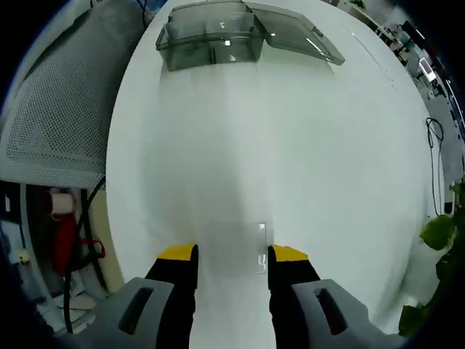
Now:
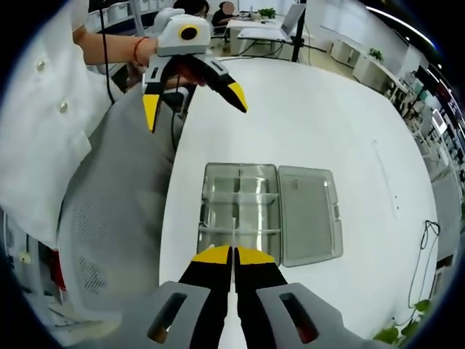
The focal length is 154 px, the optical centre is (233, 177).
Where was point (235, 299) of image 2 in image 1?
[215, 109]
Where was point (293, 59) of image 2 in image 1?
out of view
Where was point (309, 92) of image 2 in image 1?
out of view
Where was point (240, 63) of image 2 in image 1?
out of view
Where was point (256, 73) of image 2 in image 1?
out of view
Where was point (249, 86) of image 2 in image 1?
out of view
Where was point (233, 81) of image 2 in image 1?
out of view
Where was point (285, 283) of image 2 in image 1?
on the gripper
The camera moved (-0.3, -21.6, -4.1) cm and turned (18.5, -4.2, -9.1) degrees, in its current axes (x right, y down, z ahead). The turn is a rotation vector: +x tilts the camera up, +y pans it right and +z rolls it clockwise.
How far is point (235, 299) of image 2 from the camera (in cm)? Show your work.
In image 1: (215, 109)
Lens distortion: too large to triangulate
Depth by eye ≈ 19.1 cm
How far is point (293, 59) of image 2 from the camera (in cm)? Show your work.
In image 1: out of view, so can't triangulate
Depth by eye ≈ 67.2 cm
